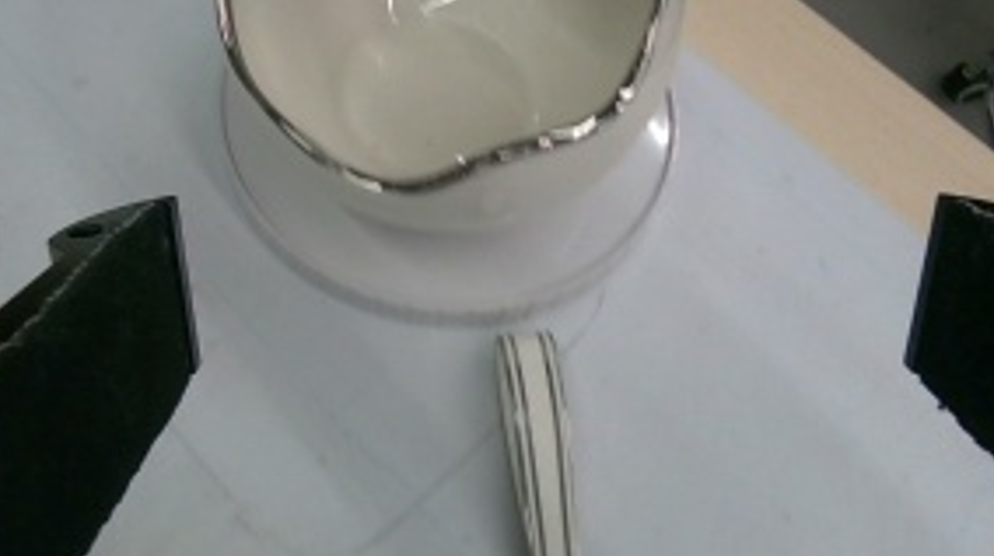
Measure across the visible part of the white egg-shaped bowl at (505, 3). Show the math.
True span ≈ 12.5 cm
Endpoints: (218, 3), (680, 3)
Apparent span = 680 − 218 = 462 px
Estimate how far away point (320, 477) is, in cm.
22.8
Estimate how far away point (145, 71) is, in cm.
28.3
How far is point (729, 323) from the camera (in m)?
0.27
